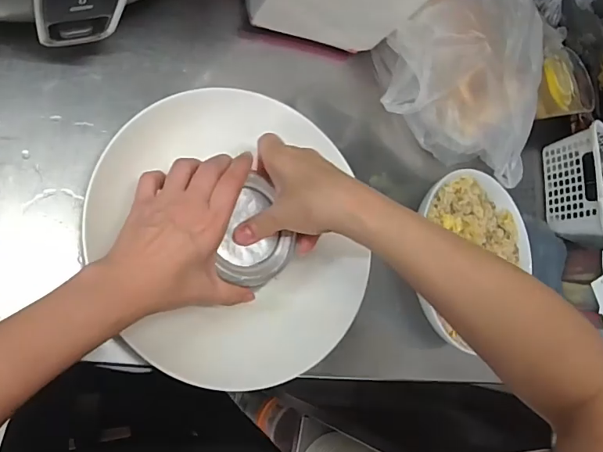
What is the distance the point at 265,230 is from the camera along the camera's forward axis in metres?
0.374

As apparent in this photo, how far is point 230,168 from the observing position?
14.54 inches

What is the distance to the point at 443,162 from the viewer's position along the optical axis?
56.8 centimetres

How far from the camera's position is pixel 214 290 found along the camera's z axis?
13.96 inches

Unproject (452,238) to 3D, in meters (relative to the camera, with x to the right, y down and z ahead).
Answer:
(0.095, 0.004, 0.289)

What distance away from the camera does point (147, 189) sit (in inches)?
13.87

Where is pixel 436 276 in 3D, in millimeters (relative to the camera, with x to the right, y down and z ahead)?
(83, 27, 283)

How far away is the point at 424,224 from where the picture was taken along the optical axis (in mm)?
298

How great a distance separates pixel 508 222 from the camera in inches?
22.31

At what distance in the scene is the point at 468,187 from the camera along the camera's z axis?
539 millimetres

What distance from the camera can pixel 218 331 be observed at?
0.388m
